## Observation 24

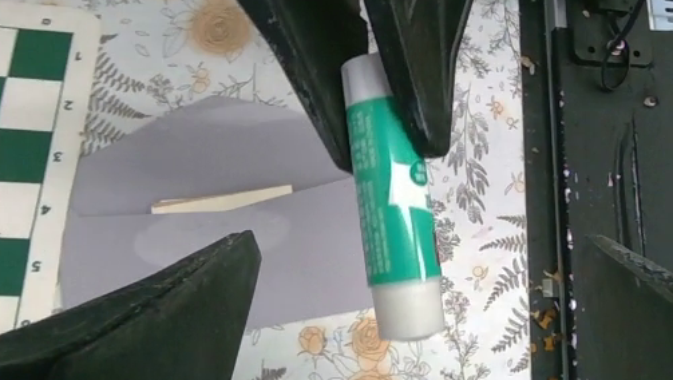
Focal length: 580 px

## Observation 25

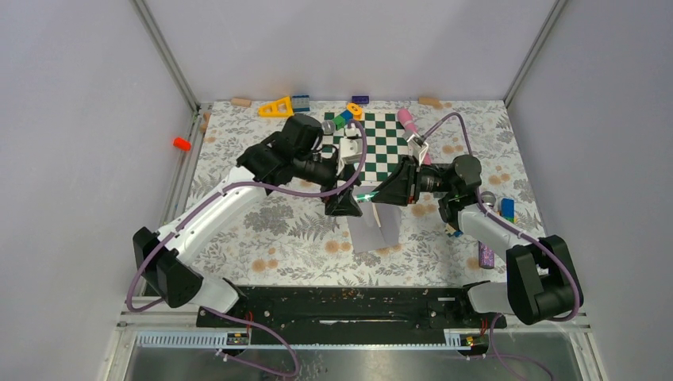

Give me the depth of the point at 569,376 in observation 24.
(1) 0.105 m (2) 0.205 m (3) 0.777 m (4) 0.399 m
(4) 0.399 m

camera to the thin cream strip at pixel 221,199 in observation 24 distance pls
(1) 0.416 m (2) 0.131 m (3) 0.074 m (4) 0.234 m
(1) 0.416 m

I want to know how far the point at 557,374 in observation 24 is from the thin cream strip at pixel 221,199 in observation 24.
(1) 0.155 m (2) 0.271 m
(2) 0.271 m

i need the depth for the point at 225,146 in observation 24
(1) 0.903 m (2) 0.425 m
(2) 0.425 m

